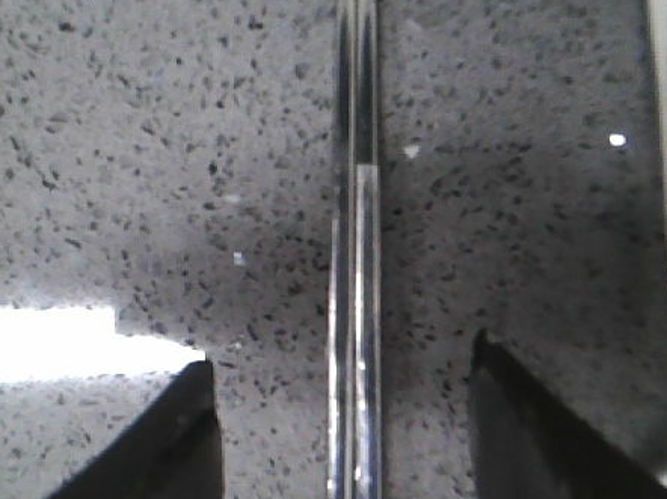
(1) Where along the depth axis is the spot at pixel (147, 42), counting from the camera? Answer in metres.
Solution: 0.160 metres.
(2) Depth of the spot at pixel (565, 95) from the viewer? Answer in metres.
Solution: 0.164 metres.
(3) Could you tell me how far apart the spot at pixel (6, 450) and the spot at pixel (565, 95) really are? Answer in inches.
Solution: 5.8 inches.
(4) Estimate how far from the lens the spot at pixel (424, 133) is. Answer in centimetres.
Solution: 16.4 centimetres.
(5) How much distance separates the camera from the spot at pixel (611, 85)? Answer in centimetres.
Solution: 16.4 centimetres.
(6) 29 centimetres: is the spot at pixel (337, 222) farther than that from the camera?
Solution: No.
